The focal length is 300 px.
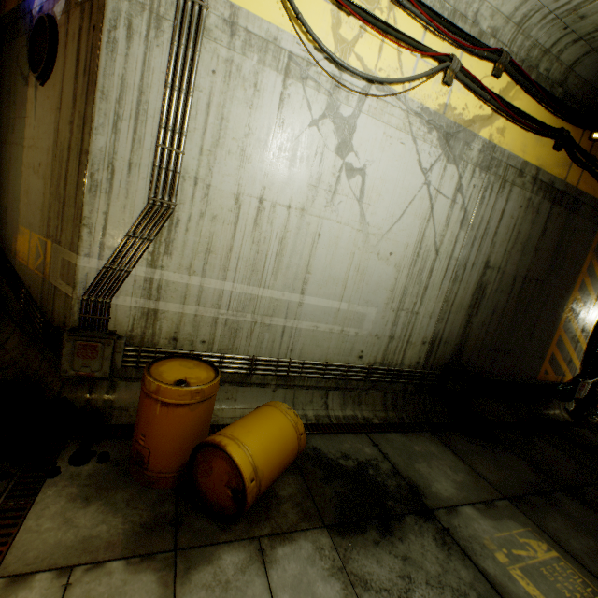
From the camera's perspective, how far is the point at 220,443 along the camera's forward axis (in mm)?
2910

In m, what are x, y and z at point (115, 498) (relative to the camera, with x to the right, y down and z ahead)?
(-1.81, 1.97, 2.95)

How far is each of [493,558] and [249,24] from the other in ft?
22.4

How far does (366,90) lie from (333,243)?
2231 mm

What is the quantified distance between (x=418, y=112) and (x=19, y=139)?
20.9 ft

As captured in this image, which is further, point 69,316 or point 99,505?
point 69,316

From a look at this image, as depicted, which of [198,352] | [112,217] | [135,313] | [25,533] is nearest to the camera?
[25,533]

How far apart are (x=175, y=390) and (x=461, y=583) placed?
3.40 metres

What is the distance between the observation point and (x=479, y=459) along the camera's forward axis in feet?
17.0

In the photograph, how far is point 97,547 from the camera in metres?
2.50

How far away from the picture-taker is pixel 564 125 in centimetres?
582

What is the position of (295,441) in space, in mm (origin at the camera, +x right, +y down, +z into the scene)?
(-39, 1695, 3557)

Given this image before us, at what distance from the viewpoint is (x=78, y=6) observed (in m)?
3.53

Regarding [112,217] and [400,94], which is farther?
[400,94]

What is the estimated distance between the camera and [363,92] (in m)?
4.33

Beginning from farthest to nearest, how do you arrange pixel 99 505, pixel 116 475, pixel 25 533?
pixel 116 475, pixel 99 505, pixel 25 533

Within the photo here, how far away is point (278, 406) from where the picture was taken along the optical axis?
12.4ft

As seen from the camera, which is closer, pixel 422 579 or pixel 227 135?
pixel 422 579

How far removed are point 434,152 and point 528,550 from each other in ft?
18.4

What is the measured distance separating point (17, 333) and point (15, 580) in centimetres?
406

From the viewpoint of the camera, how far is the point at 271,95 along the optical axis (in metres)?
3.93

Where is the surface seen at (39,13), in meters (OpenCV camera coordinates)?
(-3.65, -4.02, 4.21)

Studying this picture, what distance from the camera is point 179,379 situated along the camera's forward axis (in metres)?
3.08
